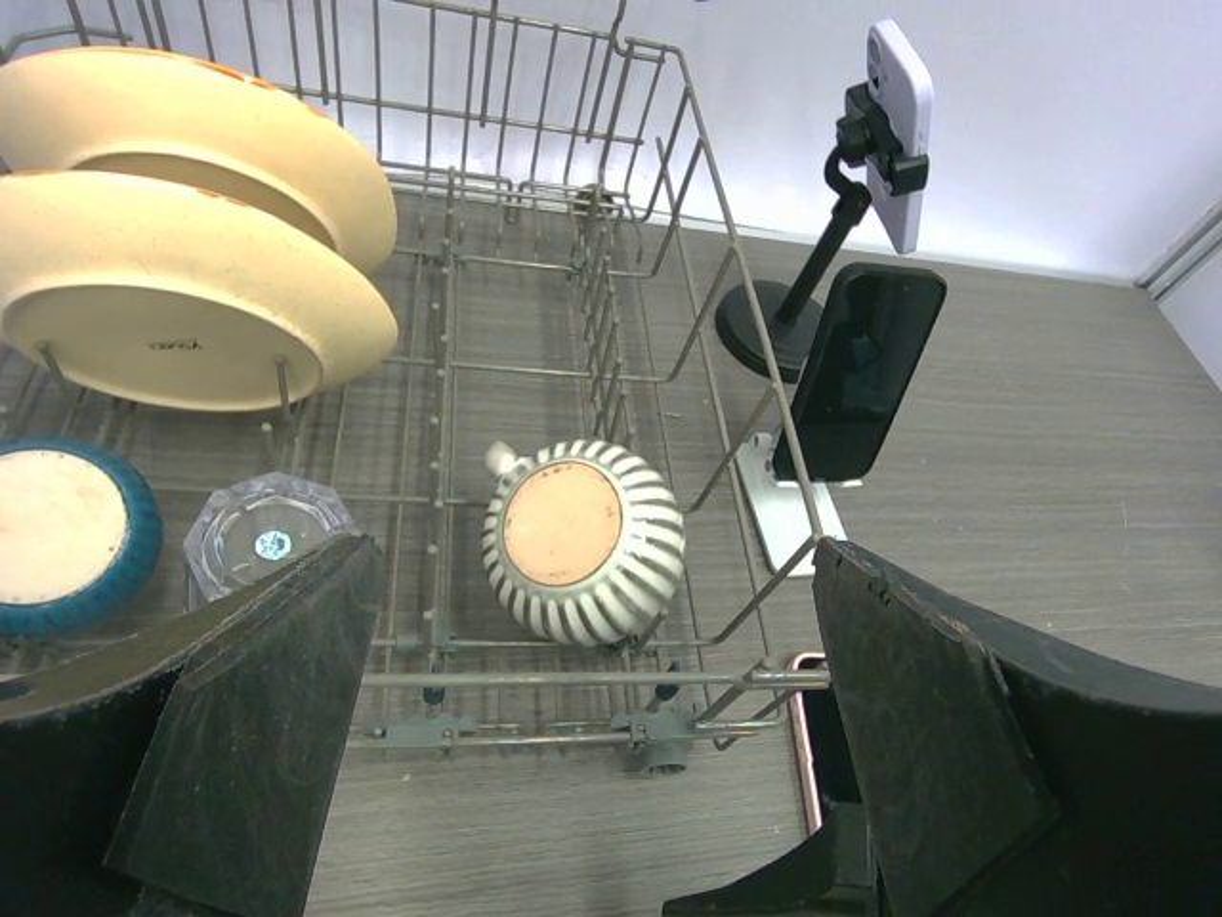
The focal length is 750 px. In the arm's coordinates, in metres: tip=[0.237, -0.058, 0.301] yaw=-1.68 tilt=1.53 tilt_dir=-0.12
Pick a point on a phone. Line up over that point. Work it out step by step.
Phone: pixel (875, 325)
Going straight down, the gripper lands at: (465, 840)
Error right in the picture ≈ 0.198 m
Error up in the picture ≈ 0.253 m
Picture right, in the arm's axes = (cos(yaw), sin(yaw)) = (cos(-1.68), sin(-1.68)) = (-0.109, -0.994)
Picture up, in the arm's axes = (-sin(yaw), cos(yaw)) = (0.994, -0.109)
Move = error right × picture right + error up × picture up = 0.198 × (-0.109, -0.994) + 0.253 × (0.994, -0.109) = (0.230, -0.224) m
Goal = tip + move = (0.237, -0.058) + (0.230, -0.224) = (0.467, -0.282) m
Distance to move = √(0.230² + (-0.224)²) = 0.321 m
Lined up before the move (within 0.02 m)? 0.321 ≥ 0.02, so no
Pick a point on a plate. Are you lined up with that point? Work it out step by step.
Plate: pixel (146, 113)
Going straight down, the gripper lands at: (465, 840)
Error right in the picture ≈ -0.186 m
Error up in the picture ≈ 0.251 m
Picture right, in the arm's axes = (cos(yaw), sin(yaw)) = (cos(-1.68), sin(-1.68)) = (-0.109, -0.994)
Picture up, in the arm's axes = (-sin(yaw), cos(yaw)) = (0.994, -0.109)
Move = error right × picture right + error up × picture up = -0.186 × (-0.109, -0.994) + 0.251 × (0.994, -0.109) = (0.270, 0.158) m
Goal = tip + move = (0.237, -0.058) + (0.270, 0.158) = (0.507, 0.100) m
Distance to move = √(0.270² + 0.158²) = 0.313 m
Lined up (within 0.02 m)? 0.313 ≥ 0.02, so no
